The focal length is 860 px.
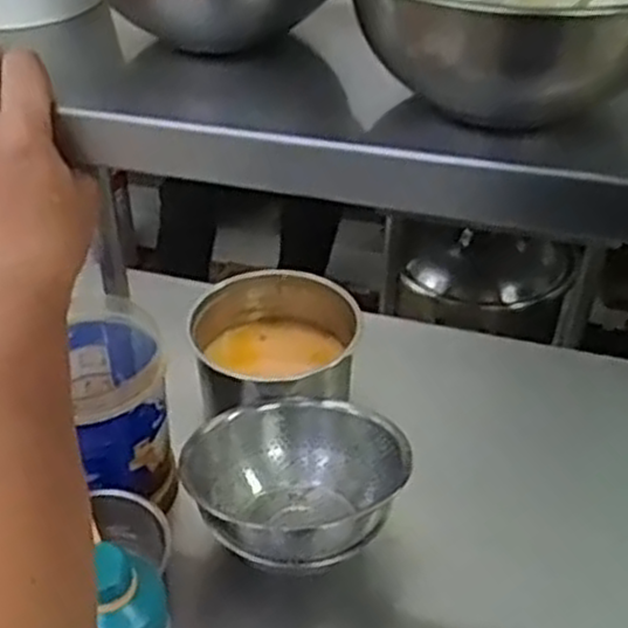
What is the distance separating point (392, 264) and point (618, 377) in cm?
69.7

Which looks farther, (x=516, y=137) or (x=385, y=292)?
(x=385, y=292)

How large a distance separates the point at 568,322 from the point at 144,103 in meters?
1.411

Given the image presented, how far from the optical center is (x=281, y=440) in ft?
2.553

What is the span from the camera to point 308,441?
0.783m

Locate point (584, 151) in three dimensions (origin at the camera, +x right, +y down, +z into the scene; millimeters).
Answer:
(130, -79, 432)

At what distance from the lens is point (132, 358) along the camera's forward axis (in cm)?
82.0

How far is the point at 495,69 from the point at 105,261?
1.582 ft

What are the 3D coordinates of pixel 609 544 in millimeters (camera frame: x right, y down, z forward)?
(342, 269, 1015)

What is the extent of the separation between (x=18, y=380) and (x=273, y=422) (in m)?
0.452

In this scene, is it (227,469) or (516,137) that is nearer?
(516,137)

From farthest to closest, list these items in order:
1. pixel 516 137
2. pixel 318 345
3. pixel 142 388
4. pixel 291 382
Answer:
pixel 318 345 > pixel 291 382 > pixel 142 388 > pixel 516 137

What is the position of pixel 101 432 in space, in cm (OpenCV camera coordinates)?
(-18.3, 10.2, 71.9)

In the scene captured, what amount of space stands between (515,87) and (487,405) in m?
0.684

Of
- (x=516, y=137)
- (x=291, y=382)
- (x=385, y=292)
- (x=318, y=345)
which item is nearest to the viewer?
(x=516, y=137)

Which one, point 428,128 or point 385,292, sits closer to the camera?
point 428,128

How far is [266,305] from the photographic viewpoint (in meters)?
0.932

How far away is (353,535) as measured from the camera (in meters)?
0.718

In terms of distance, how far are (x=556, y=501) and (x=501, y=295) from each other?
792 millimetres

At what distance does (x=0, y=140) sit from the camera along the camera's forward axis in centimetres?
41.2

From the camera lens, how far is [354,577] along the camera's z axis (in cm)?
73.4

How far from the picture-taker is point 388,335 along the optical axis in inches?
39.95

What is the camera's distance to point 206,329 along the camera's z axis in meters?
0.894
